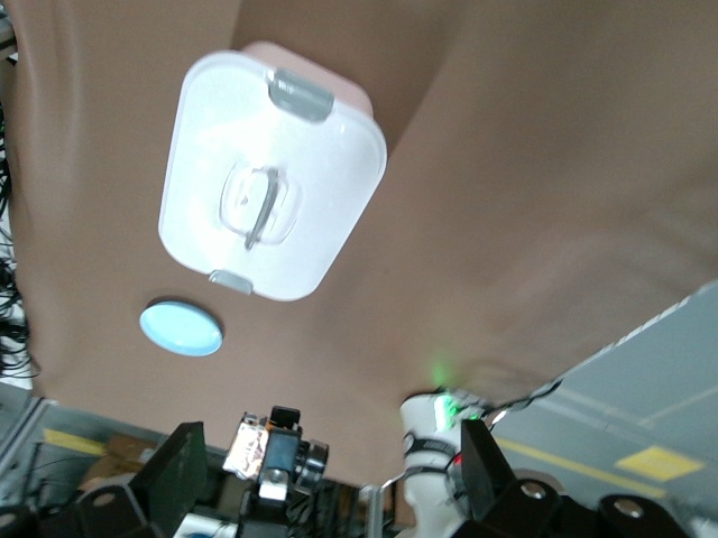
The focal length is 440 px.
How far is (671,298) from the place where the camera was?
32.01 inches

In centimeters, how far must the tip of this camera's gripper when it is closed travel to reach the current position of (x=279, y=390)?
107.2

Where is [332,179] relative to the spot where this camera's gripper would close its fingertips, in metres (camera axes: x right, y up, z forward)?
(-0.024, 0.168, 0.355)

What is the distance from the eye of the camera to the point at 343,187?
52.5 centimetres

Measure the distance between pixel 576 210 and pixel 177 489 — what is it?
716 millimetres

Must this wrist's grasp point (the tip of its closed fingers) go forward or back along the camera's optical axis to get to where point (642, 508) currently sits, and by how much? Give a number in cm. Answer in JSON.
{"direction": "back", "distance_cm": 7.0}

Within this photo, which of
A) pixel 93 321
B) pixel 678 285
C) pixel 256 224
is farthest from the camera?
pixel 93 321

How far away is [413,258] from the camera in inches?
31.51

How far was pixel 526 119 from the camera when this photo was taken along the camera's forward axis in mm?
601

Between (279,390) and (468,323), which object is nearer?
(468,323)

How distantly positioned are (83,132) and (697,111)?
2.920 feet

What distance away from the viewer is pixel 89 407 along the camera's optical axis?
1368mm

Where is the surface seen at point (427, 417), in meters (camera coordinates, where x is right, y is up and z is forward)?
(0.164, -0.362, 1.068)

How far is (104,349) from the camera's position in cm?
111.4

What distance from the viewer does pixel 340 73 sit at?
1.901 ft

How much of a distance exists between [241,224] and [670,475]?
12.046ft

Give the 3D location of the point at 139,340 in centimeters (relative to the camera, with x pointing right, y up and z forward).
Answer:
(-55.0, -17.2, 107.0)

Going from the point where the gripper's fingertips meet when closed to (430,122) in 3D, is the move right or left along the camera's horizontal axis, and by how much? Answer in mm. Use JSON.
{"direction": "right", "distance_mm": 109}

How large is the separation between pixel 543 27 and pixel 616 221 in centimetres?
34.3

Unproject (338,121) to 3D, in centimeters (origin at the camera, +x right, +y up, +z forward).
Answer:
(-2.5, 16.1, 46.6)

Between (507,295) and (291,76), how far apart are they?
1.937 feet

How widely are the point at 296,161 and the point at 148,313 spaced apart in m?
0.66

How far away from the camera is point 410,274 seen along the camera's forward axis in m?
0.83

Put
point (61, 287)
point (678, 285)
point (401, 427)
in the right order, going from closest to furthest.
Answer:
point (678, 285)
point (61, 287)
point (401, 427)

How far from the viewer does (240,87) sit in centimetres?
45.0

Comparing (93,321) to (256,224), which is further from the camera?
(93,321)

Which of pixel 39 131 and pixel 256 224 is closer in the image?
pixel 256 224
